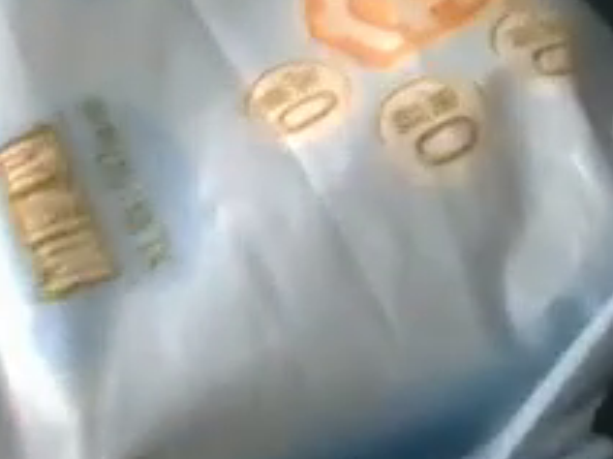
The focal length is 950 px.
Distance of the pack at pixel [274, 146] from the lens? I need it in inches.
3.5 in from the camera.

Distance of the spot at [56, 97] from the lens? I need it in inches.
3.6 in from the camera.

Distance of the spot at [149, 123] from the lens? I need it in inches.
3.6 in from the camera.

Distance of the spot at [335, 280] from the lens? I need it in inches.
3.3 in from the camera.

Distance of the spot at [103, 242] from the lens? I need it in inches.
3.4 in from the camera.

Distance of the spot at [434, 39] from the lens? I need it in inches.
3.7 in from the camera.

